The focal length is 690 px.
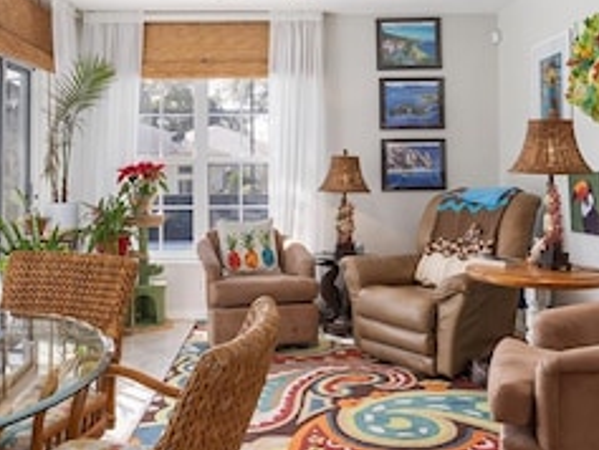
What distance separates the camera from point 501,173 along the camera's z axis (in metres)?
5.61

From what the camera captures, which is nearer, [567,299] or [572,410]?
[572,410]

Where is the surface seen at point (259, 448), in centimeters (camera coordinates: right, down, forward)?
(-18, 97, 307)

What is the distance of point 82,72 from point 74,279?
2763mm

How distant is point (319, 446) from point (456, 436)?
2.07ft

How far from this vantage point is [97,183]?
17.9 ft

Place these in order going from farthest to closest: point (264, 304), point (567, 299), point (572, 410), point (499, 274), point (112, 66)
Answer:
point (112, 66), point (567, 299), point (499, 274), point (572, 410), point (264, 304)

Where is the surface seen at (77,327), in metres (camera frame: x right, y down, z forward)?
(-0.72, 0.33, 2.22)

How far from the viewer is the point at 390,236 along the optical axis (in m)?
5.69

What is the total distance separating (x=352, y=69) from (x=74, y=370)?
4265 mm

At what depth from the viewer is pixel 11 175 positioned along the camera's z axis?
183 inches

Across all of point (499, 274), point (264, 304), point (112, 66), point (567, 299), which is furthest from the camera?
point (112, 66)

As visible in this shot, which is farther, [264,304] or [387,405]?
[387,405]

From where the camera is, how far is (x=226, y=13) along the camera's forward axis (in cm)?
539

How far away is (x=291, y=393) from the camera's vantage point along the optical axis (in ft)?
12.5

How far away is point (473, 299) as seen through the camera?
399 cm

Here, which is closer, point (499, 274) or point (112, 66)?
point (499, 274)

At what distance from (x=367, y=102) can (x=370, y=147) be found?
37cm

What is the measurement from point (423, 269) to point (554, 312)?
5.69ft

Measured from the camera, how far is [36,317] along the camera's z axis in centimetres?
234

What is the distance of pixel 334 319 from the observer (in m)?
5.18

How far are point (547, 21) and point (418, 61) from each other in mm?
1175

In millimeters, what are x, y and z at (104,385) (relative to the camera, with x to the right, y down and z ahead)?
(-668, 541, 2355)
